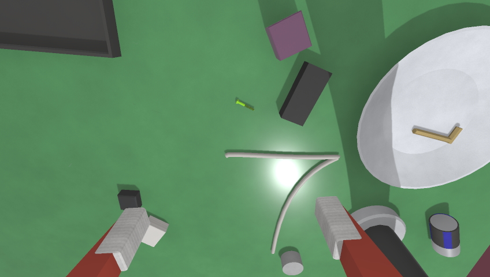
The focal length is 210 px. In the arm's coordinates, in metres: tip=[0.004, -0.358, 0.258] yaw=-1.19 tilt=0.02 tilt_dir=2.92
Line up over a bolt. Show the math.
Bolt: at (244, 105)
Spot straight below the gripper: (239, 104)
Gap right in the image ≈ 0.006 m
Gap up in the image ≈ -0.001 m
Image right, in the arm's axes = (cos(yaw), sin(yaw)) = (cos(-1.19), sin(-1.19)) = (0.372, -0.928)
Image up, in the arm's axes = (-sin(yaw), cos(yaw)) = (0.928, 0.372)
Move = gap right × image right + gap up × image up = 0.006 × (0.372, -0.928) + (-0.001) × (0.928, 0.372) = (0.001, -0.006) m
New position = tip + move = (0.004, -0.358) + (0.001, -0.006) = (0.005, -0.364) m
Distance to move = √(0.001² + (-0.006)²) = 0.006 m
Already lined up (within 0.02 m)? 0.006 < 0.02, so yes
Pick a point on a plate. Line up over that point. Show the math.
Plate: at (431, 104)
Spot straight below the gripper: (239, 104)
Gap right in the image ≈ 0.225 m
Gap up in the image ≈ -0.016 m
Image right, in the arm's axes = (cos(yaw), sin(yaw)) = (cos(-1.19), sin(-1.19)) = (0.372, -0.928)
Image up, in the arm's axes = (-sin(yaw), cos(yaw)) = (0.928, 0.372)
Move = gap right × image right + gap up × image up = 0.225 × (0.372, -0.928) + (-0.016) × (0.928, 0.372) = (0.069, -0.215) m
New position = tip + move = (0.004, -0.358) + (0.069, -0.215) = (0.073, -0.573) m
Distance to move = √(0.069² + (-0.215)²) = 0.226 m
Already lined up (within 0.02 m)? 0.226 ≥ 0.02, so no
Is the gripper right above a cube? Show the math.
Cube: at (289, 36)
Spot straight below the gripper: (239, 104)
Gap right in the image ≈ 0.051 m
Gap up in the image ≈ 0.069 m
Image right, in the arm's axes = (cos(yaw), sin(yaw)) = (cos(-1.19), sin(-1.19)) = (0.372, -0.928)
Image up, in the arm's axes = (-sin(yaw), cos(yaw)) = (0.928, 0.372)
Move = gap right × image right + gap up × image up = 0.051 × (0.372, -0.928) + 0.069 × (0.928, 0.372) = (0.083, -0.022) m
New position = tip + move = (0.004, -0.358) + (0.083, -0.022) = (0.087, -0.380) m
Distance to move = √(0.083² + (-0.022)²) = 0.086 m
Lined up (within 0.02 m)? 0.086 ≥ 0.02, so no
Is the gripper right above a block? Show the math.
Block: at (304, 93)
Spot straight below the gripper: (239, 104)
Gap right in the image ≈ 0.071 m
Gap up in the image ≈ 0.011 m
Image right, in the arm's axes = (cos(yaw), sin(yaw)) = (cos(-1.19), sin(-1.19)) = (0.372, -0.928)
Image up, in the arm's axes = (-sin(yaw), cos(yaw)) = (0.928, 0.372)
Move = gap right × image right + gap up × image up = 0.071 × (0.372, -0.928) + 0.011 × (0.928, 0.372) = (0.037, -0.062) m
New position = tip + move = (0.004, -0.358) + (0.037, -0.062) = (0.041, -0.420) m
Distance to move = √(0.037² + (-0.062)²) = 0.072 m
Lined up (within 0.02 m)? 0.072 ≥ 0.02, so no
